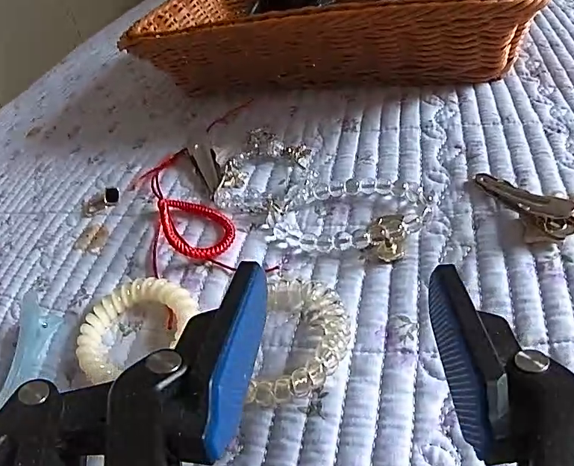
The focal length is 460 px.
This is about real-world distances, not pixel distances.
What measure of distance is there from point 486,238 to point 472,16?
0.371 ft

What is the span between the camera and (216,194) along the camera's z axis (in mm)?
227

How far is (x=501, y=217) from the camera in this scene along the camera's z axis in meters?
0.175

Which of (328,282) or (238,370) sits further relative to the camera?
(328,282)

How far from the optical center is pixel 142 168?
0.272 meters

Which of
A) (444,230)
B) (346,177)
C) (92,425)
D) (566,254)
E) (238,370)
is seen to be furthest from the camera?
(346,177)

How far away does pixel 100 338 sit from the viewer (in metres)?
0.179

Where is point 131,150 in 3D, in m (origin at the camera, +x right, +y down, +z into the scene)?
(-0.105, -0.052, 0.293)

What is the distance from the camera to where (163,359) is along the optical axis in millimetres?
86

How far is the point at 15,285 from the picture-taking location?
221mm

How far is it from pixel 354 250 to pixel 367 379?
0.060 m

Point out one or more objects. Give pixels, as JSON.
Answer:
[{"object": "clear coil tie", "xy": [310, 347]}]

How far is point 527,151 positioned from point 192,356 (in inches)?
7.25

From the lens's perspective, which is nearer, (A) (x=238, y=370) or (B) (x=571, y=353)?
(A) (x=238, y=370)

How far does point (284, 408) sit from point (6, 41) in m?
1.361

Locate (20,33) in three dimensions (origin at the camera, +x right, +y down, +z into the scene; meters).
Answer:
(-0.816, -0.542, 1.104)

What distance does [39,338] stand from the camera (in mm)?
189

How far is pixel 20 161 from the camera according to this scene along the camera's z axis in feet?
1.092
